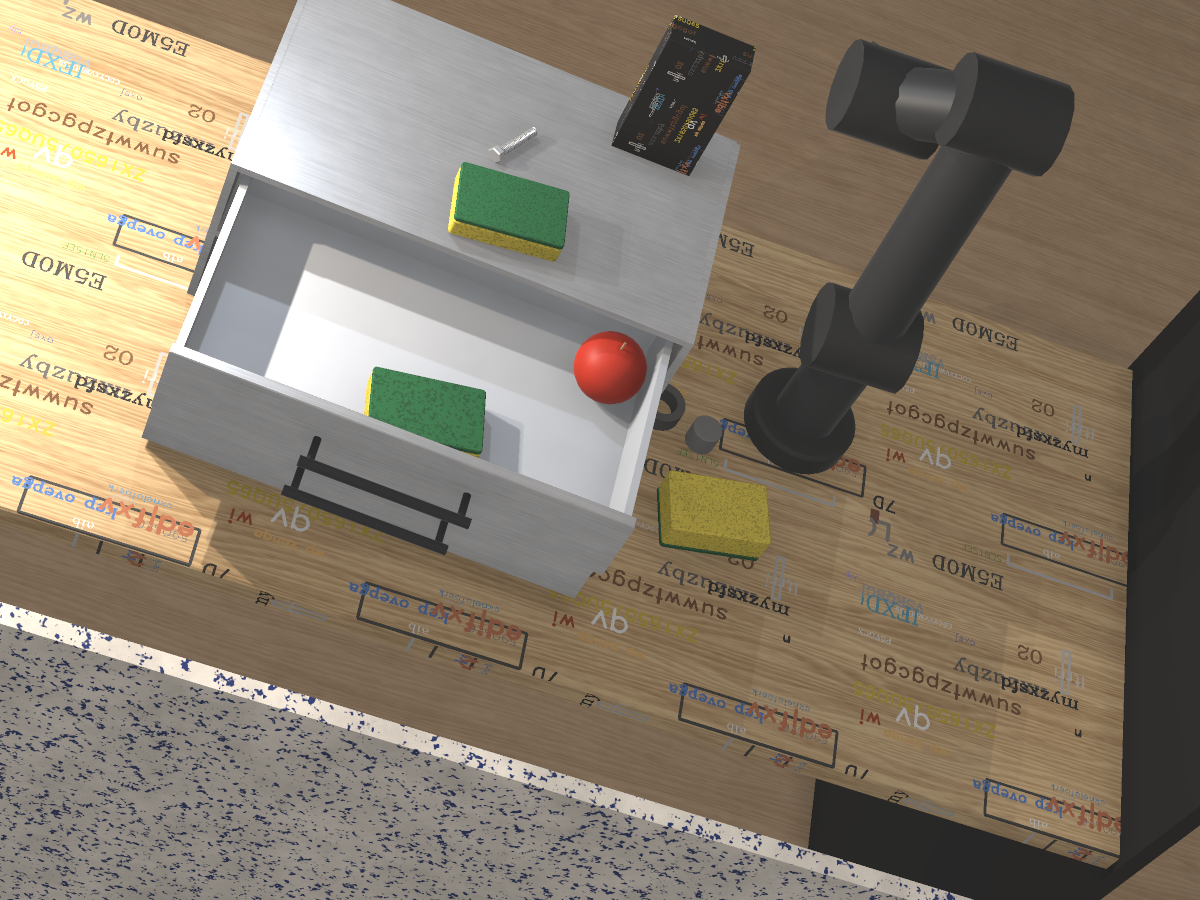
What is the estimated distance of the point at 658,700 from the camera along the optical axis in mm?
2406

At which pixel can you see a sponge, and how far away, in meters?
(509, 212), 2.349 meters

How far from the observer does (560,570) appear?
2.389 metres

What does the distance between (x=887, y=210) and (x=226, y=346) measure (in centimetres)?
208.1

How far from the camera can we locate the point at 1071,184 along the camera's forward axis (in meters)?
4.376

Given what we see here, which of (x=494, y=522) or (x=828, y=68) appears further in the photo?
(x=828, y=68)

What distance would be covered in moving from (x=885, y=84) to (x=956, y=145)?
103 millimetres

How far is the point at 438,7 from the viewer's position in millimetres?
4079

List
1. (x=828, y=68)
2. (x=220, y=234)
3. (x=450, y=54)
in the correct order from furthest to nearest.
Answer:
1. (x=828, y=68)
2. (x=450, y=54)
3. (x=220, y=234)

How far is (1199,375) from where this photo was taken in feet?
8.810

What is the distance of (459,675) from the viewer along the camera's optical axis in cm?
341.0

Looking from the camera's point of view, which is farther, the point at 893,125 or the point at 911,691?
the point at 911,691

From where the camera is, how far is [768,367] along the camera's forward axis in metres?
2.684

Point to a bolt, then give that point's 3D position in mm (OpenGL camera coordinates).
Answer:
[511, 145], at (-89, 306, -2417)

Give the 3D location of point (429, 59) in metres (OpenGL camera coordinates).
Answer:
(-0.174, 0.399, -2.457)

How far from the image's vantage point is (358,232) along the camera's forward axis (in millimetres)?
2432

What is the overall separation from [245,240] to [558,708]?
4.040 feet

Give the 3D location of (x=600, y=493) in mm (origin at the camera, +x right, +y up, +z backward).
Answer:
(0, -43, -2370)

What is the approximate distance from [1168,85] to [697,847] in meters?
2.831
